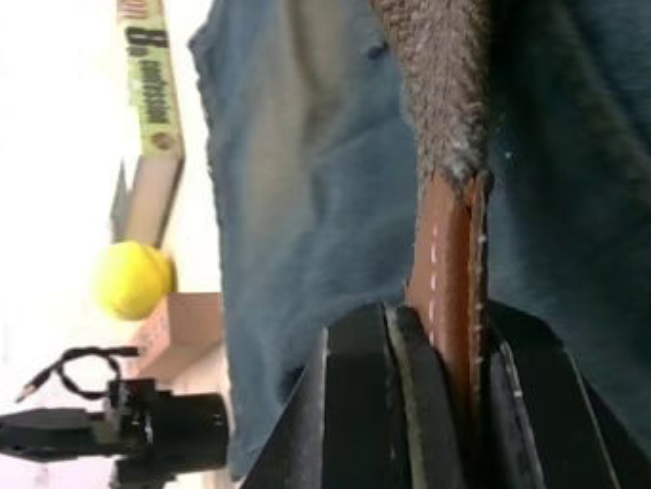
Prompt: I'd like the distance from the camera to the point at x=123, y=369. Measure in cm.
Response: 59.5

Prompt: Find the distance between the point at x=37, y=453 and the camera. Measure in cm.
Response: 44.0

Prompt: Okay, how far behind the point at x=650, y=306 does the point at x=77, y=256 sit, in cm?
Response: 58.5

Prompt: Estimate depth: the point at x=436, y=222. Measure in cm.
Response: 8.1

